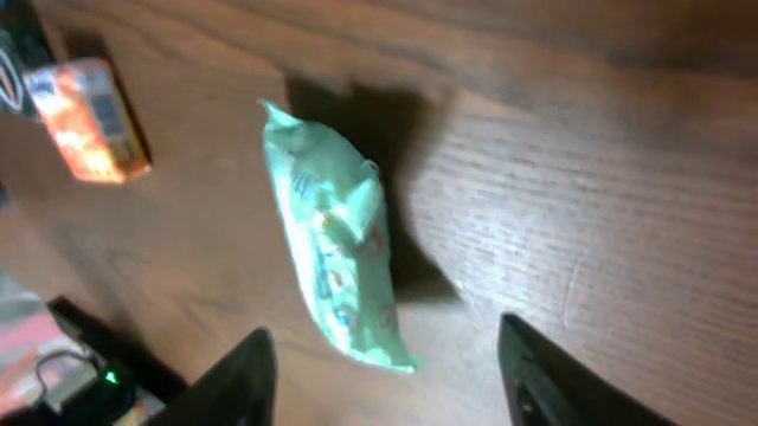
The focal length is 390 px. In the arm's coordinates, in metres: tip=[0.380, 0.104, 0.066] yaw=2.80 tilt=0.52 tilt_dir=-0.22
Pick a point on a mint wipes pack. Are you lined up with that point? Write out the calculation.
Mint wipes pack: at (325, 178)
Spot straight below the gripper: (472, 220)
Offset right in the image ≈ -0.043 m
Offset up in the image ≈ 0.022 m
Image right, in the arm's axes = (cos(yaw), sin(yaw)) = (cos(2.80), sin(2.80)) = (-0.942, 0.335)
Image up, in the arm's axes = (-sin(yaw), cos(yaw)) = (-0.335, -0.942)
Move = offset right × image right + offset up × image up = -0.043 × (-0.942, 0.335) + 0.022 × (-0.335, -0.942) = (0.033, -0.035) m
Target = tip + move = (0.380, 0.104) + (0.033, -0.035) = (0.413, 0.069) m
Distance to move = √(0.033² + (-0.035)²) = 0.048 m
Lined up (within 0.02 m)? 0.048 ≥ 0.02, so no
